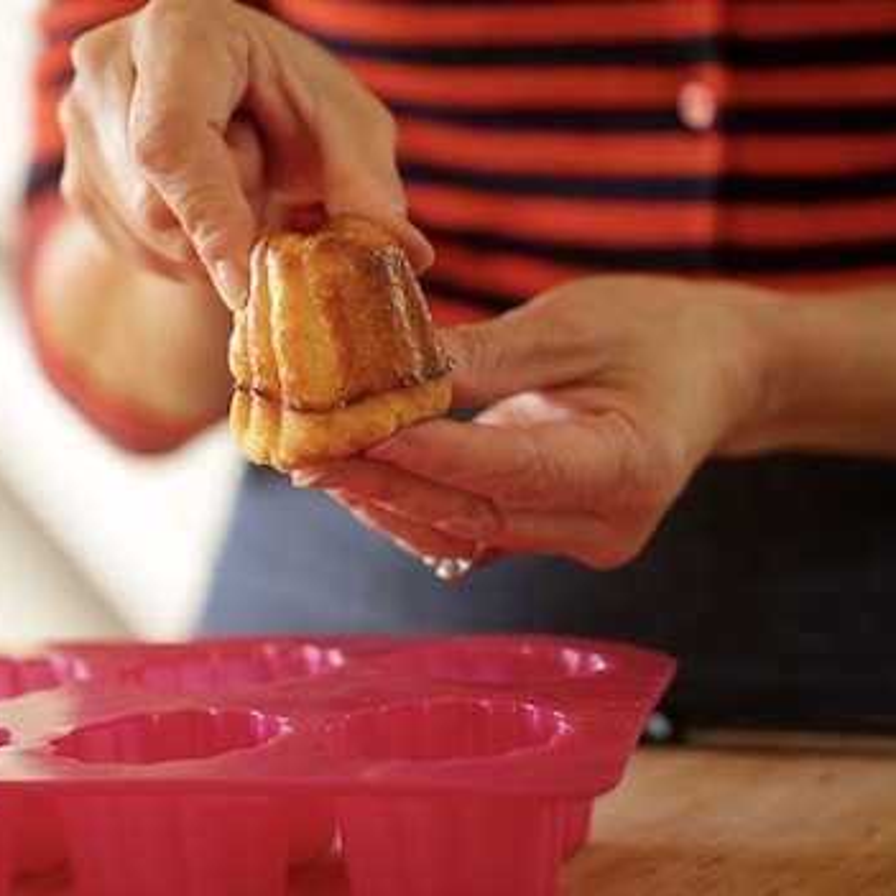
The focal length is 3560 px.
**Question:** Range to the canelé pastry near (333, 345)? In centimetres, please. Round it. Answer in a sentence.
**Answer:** From the lens, the canelé pastry near (333, 345) is about 78 cm away.

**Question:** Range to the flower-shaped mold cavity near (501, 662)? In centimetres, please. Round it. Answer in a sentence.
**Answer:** From the lens, the flower-shaped mold cavity near (501, 662) is about 86 cm away.

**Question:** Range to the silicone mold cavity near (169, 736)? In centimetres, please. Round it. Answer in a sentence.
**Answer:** From the lens, the silicone mold cavity near (169, 736) is about 81 cm away.

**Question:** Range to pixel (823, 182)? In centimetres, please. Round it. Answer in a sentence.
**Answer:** From the lens, pixel (823, 182) is about 99 cm away.

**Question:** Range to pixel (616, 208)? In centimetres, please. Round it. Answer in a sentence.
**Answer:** From the lens, pixel (616, 208) is about 101 cm away.

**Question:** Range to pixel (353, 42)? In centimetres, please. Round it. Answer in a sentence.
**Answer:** From the lens, pixel (353, 42) is about 104 cm away.

